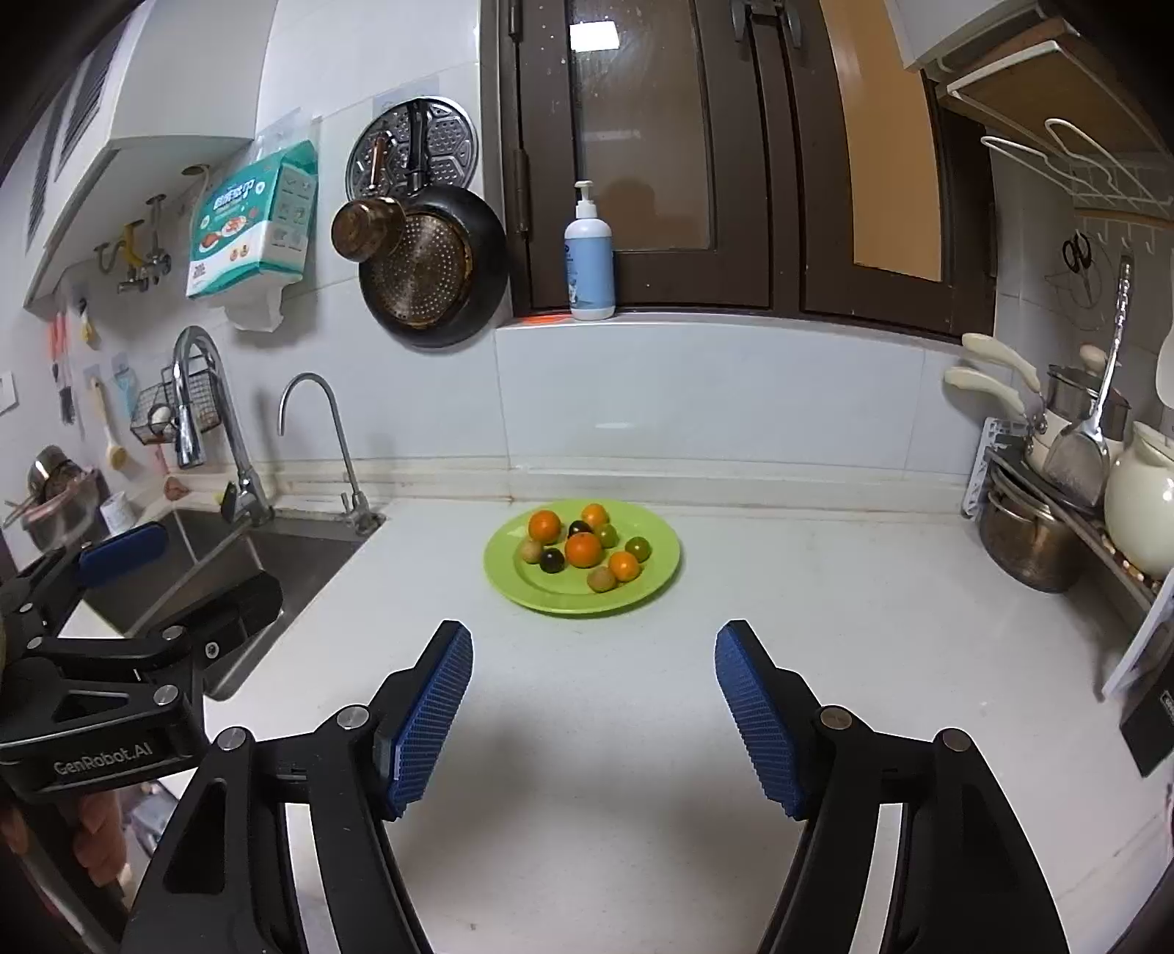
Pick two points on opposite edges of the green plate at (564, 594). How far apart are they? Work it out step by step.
Physical size ≈ 21.5 cm
Edges: (484, 556), (679, 556)
Apparent size = 679 − 484 = 195 px
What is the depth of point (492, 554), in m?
0.50
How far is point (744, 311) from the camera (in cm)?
54.7
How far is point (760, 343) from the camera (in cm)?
50.4
